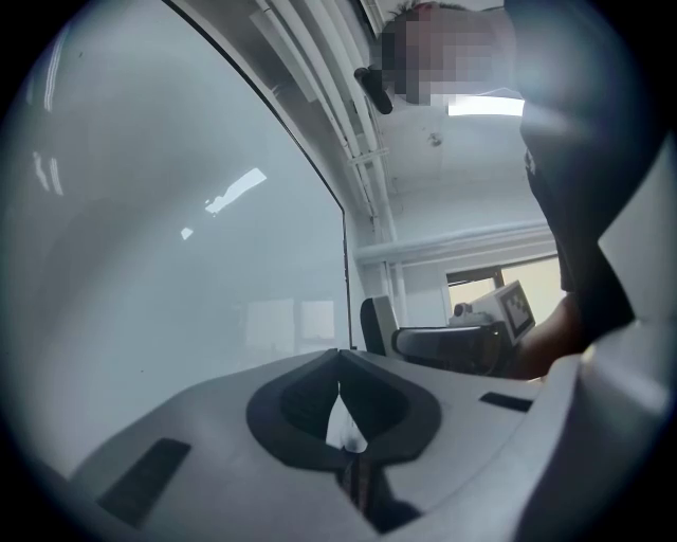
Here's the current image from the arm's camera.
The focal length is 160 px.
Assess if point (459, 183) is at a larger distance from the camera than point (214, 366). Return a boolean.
true

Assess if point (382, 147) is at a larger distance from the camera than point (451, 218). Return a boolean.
false

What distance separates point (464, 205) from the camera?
about 1.99 m

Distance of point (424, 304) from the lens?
about 2.02 m

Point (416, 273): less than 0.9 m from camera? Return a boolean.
false

